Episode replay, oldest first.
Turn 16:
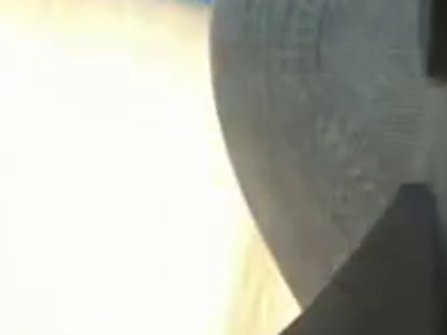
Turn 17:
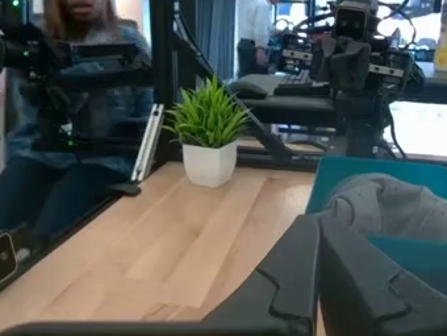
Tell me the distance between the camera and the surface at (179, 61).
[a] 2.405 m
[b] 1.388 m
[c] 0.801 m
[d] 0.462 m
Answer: c
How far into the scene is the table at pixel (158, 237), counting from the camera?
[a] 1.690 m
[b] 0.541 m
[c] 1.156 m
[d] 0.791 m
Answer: b
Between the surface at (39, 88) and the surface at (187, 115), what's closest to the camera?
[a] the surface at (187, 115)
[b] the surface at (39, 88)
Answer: a
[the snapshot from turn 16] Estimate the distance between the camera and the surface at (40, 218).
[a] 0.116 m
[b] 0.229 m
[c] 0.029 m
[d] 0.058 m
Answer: b
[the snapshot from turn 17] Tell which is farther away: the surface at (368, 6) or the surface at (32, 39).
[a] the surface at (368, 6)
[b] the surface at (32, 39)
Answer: b
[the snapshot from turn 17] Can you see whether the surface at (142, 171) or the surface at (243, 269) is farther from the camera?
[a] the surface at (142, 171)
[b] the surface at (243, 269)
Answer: a
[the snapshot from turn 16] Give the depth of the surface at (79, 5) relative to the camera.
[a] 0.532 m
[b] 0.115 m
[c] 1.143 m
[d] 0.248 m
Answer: d
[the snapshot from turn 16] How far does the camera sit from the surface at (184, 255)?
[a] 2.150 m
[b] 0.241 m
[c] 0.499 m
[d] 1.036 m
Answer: b
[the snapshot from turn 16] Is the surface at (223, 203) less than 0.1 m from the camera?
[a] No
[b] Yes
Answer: a
